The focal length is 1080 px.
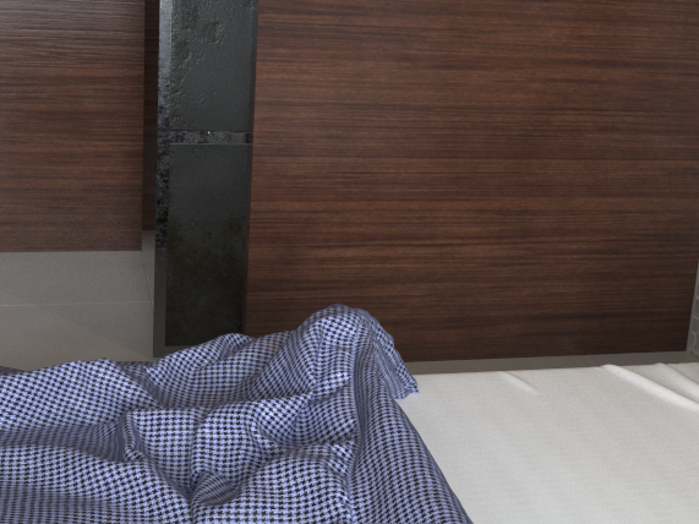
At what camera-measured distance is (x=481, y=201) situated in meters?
3.35

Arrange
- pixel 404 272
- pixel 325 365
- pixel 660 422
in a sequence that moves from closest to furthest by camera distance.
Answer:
1. pixel 325 365
2. pixel 660 422
3. pixel 404 272

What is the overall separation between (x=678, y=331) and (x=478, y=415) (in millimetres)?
1805

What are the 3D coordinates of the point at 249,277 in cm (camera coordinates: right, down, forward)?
(-30, 4, 324)

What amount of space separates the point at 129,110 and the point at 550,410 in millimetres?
2591

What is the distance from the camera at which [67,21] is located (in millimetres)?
4057

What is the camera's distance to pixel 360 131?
10.4 ft

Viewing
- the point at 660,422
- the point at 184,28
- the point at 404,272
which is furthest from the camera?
the point at 404,272

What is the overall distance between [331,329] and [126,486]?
1.42ft

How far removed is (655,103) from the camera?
11.1 ft

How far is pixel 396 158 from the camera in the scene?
10.6 feet

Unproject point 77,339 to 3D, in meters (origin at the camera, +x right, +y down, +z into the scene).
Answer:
(-0.86, 0.25, 3.47)

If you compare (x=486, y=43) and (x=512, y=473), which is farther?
(x=486, y=43)

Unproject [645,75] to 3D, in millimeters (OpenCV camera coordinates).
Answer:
(927, -584, 3348)

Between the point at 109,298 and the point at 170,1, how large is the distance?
1.24 m

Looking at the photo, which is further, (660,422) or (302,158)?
(302,158)

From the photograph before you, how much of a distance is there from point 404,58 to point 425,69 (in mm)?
73

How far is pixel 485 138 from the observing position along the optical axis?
10.8ft

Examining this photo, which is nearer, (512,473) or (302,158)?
(512,473)

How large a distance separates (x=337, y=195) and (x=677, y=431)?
1428 millimetres

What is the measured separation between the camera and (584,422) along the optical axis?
6.83 ft

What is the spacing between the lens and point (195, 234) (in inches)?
128

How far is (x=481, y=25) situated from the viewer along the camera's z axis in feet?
10.4
